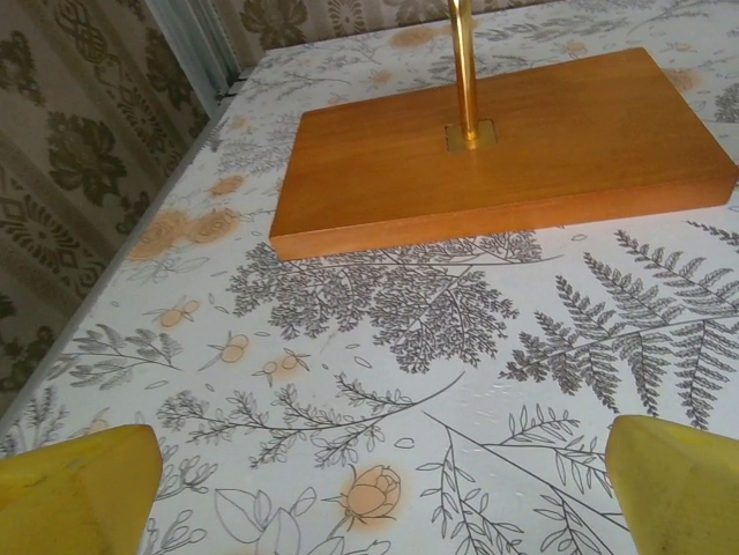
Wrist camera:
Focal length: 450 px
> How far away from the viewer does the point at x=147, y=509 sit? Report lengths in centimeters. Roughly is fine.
I'd estimate 9 centimeters.
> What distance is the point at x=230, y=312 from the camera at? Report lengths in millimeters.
That's 224 millimeters.
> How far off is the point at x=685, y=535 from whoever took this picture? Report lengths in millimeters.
Its depth is about 72 millimeters.
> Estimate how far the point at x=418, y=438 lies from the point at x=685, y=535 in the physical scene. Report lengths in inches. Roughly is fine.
Roughly 4 inches in a straight line.
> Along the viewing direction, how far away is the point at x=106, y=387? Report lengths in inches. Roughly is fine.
8 inches from the camera.
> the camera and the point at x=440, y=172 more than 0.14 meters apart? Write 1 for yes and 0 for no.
1
